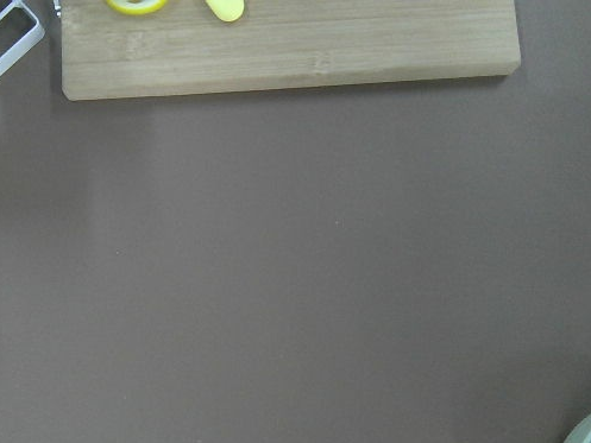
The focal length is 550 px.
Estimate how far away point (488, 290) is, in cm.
38.9
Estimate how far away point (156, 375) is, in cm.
38.5
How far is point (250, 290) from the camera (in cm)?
39.1
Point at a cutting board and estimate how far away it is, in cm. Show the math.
Pixel: (177, 50)
Opposite edges: (62, 49), (519, 49)
Size in the image = 519 - 62 = 457 px
Actual size ≈ 32.7 cm
Depth = focal length · actual size / size in the image = 550 · 32.7 / 457 = 39.4 cm
